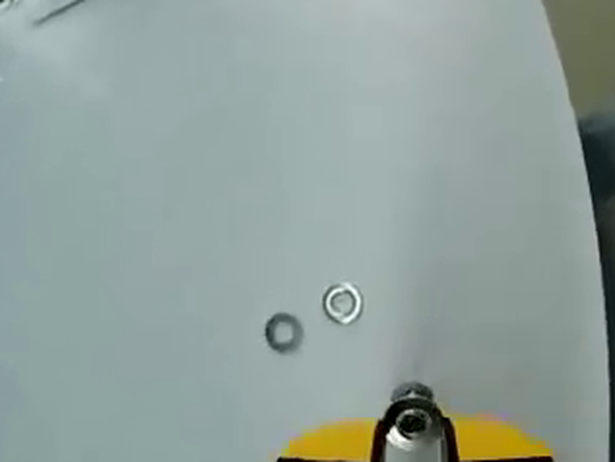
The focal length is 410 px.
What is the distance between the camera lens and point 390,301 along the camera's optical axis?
0.19m

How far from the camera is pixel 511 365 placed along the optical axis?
0.552ft

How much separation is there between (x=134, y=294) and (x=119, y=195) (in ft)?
0.23

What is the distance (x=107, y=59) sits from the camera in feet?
1.02

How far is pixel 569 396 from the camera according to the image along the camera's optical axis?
155mm

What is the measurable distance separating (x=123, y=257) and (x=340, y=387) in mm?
155

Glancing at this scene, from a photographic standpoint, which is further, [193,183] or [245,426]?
[193,183]

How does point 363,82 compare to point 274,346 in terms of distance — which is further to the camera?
point 363,82

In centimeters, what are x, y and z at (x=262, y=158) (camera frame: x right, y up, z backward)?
(-2.7, 4.1, -23.4)

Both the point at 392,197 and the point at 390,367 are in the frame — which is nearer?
the point at 390,367

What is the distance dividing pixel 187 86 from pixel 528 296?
253mm

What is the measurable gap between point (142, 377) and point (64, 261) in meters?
0.11

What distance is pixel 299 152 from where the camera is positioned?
0.23m

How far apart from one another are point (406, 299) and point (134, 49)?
294 mm

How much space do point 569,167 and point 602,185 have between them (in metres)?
0.05

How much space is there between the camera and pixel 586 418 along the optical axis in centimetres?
14.9

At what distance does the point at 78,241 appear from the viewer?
25.8 cm

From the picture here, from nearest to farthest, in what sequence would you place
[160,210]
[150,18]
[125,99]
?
[160,210], [125,99], [150,18]

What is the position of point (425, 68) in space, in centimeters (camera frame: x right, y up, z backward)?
(6.7, 9.8, -22.5)

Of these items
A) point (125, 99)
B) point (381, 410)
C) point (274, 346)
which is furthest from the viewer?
point (125, 99)

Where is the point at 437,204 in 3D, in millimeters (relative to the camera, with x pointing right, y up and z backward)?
(65, 13, -200)

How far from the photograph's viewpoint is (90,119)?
292mm

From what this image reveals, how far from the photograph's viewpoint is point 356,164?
21.8 centimetres
